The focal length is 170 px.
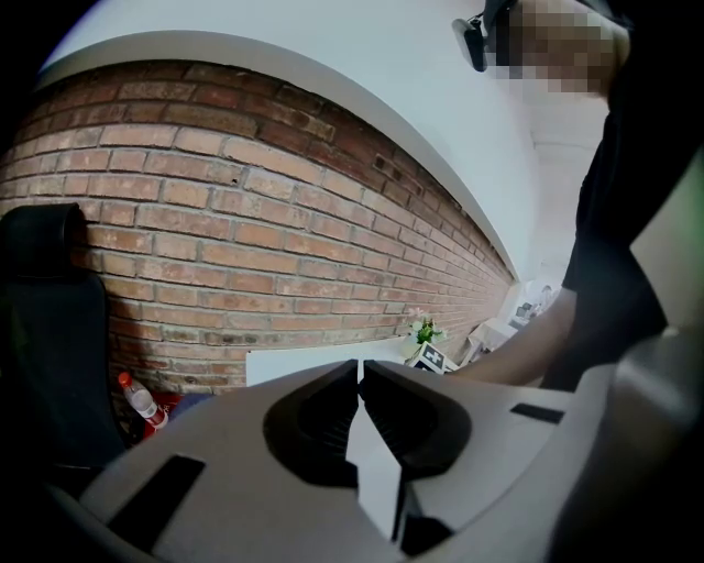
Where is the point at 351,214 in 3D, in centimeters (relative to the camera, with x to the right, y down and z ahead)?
(-0.7, -18.7, 45.2)

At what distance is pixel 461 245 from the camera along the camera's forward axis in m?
0.824

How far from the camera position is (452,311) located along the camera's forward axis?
1.069 meters

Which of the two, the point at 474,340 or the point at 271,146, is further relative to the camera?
the point at 474,340

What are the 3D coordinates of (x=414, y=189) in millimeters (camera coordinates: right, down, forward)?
(213, -323, 528)

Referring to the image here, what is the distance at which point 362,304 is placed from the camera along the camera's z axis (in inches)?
23.30

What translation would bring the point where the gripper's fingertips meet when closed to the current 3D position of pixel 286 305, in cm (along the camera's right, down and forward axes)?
(-19.8, 1.6, 33.7)

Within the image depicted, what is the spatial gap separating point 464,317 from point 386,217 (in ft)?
4.131

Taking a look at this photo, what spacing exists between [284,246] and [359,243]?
0.219 m

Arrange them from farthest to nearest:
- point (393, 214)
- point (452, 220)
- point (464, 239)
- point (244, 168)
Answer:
1. point (464, 239)
2. point (452, 220)
3. point (393, 214)
4. point (244, 168)

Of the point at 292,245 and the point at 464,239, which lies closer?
the point at 292,245

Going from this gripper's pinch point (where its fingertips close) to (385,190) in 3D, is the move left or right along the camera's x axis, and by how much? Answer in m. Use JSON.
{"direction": "right", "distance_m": 0.090}

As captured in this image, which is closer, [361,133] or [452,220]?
[361,133]

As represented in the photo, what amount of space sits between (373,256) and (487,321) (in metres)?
1.896

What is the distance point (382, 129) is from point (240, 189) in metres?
0.374

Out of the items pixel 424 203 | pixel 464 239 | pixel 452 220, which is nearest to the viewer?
pixel 424 203

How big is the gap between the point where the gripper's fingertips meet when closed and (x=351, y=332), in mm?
525

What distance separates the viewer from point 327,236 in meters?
0.440

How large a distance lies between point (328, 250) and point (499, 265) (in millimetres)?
1876

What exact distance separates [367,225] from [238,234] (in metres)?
0.353

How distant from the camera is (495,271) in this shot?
1.384 m

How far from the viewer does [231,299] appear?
1.193ft

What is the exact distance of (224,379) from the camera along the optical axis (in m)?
0.412

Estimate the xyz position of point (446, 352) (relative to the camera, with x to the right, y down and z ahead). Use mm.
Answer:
(856, 669, 1362)

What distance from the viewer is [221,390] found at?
1.359 ft

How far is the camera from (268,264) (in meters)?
0.387

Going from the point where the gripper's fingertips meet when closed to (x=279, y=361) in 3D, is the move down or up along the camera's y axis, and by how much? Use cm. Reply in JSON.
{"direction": "down", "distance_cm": 18.5}
